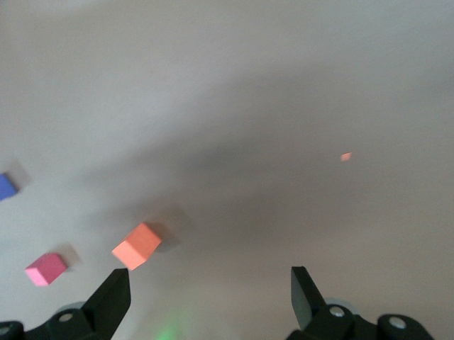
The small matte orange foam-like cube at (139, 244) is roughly 8.3 centimeters across.
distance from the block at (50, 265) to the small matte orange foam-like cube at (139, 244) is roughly 37.7 centimeters
